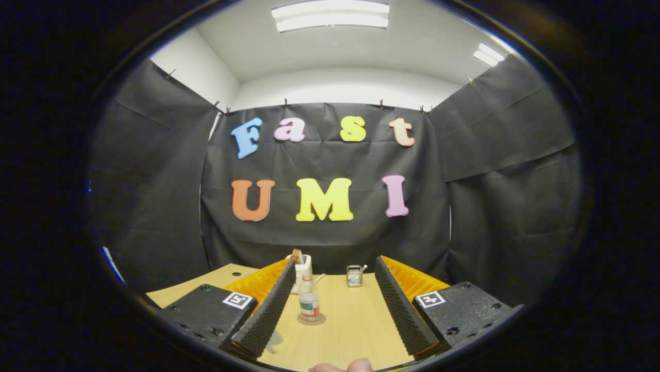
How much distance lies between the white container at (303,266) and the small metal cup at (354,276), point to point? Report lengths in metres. Roughly 0.255 metres.
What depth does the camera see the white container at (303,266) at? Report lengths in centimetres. The depth is 64.3 centimetres.
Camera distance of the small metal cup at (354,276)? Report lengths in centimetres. I'd say 70.7 centimetres.
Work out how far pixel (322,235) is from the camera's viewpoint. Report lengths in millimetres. 980 millimetres.
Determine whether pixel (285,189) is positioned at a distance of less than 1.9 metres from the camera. Yep
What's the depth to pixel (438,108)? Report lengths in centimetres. 105.8 centimetres, roughly.
